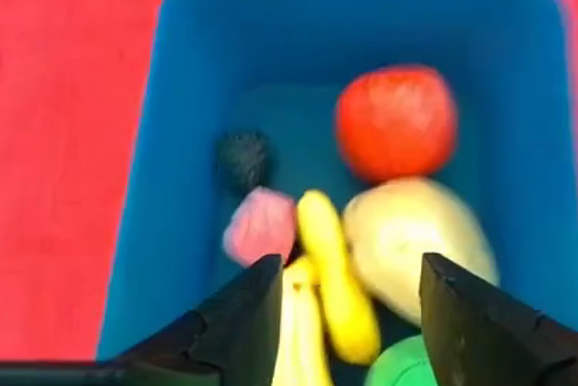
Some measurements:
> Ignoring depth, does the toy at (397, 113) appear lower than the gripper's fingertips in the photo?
no
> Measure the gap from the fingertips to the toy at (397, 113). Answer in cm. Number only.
7.0
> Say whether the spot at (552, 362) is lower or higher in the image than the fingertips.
lower
